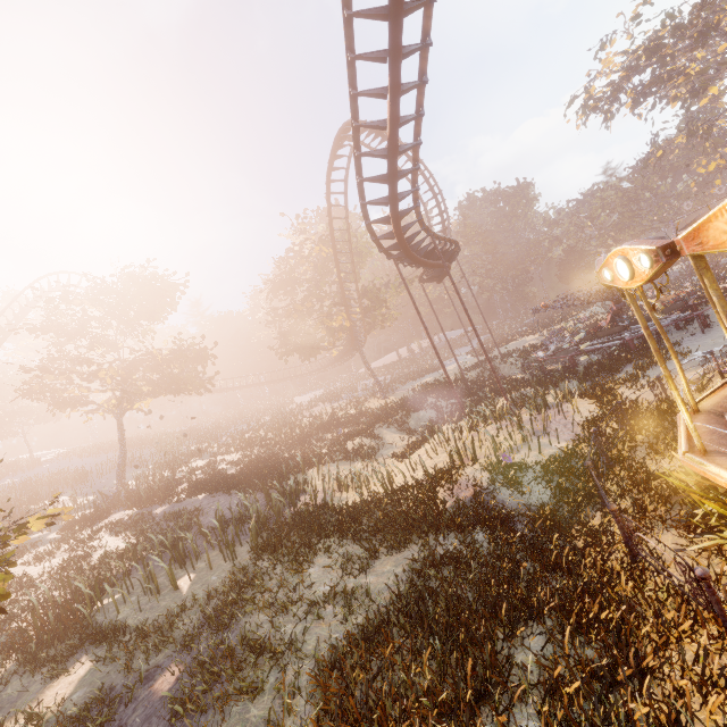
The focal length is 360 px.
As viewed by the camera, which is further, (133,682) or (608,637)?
(133,682)

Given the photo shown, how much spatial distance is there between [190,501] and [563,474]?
18300mm

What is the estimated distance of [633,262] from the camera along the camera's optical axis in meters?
5.26

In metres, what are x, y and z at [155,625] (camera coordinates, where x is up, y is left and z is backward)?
(-6.03, 4.80, -8.37)

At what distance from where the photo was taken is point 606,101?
129ft

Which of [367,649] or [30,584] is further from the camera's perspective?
[30,584]

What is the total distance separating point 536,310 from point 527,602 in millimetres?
25398

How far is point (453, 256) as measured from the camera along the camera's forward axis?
72.2ft

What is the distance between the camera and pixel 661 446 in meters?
10.3

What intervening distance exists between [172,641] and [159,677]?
34.9 inches

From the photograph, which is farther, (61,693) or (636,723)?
(61,693)

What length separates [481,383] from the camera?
96.9ft

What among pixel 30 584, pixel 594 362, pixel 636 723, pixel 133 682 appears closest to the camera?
pixel 636 723

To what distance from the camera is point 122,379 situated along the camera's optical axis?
2331cm

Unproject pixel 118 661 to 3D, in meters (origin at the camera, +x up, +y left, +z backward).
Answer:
(-6.25, 5.13, -7.62)

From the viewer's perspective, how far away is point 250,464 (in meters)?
23.8

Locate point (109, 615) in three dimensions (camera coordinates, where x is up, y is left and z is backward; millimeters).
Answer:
(-6884, 6946, -9945)

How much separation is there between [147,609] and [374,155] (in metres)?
15.0

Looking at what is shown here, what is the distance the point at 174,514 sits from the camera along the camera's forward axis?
698 inches

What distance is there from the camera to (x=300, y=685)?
5504 mm

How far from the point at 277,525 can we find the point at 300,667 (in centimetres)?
674

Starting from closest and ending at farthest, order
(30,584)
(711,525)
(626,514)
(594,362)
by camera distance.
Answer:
(711,525)
(626,514)
(30,584)
(594,362)

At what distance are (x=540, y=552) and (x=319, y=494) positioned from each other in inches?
390
